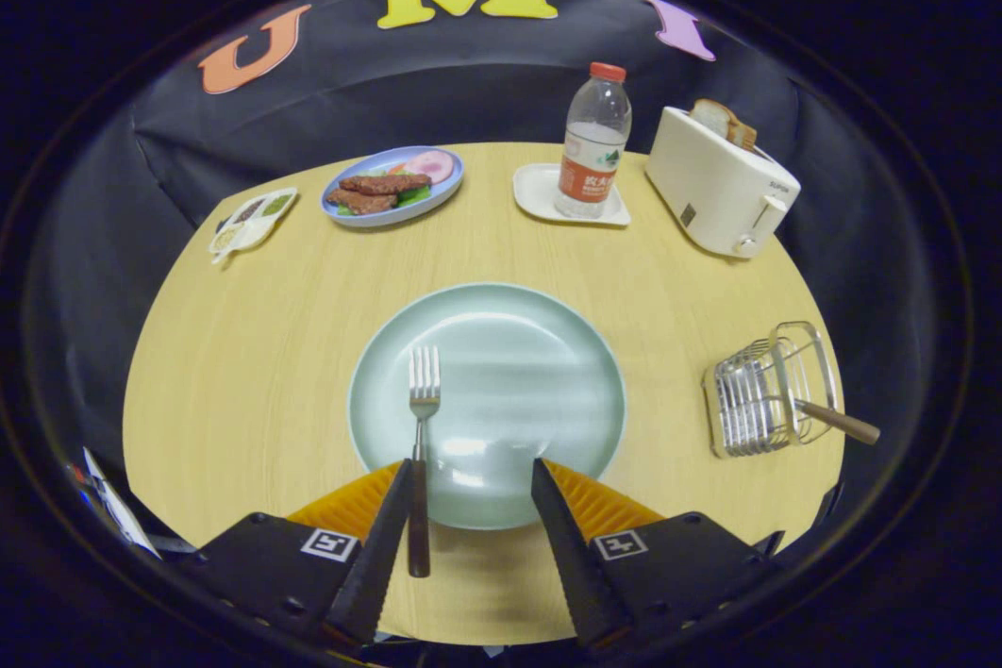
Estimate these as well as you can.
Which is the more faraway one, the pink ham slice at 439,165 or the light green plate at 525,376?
The pink ham slice
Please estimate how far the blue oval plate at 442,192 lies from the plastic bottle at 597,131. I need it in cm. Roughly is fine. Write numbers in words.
Nineteen centimetres
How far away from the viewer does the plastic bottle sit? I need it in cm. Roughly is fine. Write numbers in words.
Twenty centimetres
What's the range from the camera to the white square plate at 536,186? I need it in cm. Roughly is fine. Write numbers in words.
Thirty-six centimetres
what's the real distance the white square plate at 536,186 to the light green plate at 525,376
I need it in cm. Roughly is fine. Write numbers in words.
Thirty centimetres
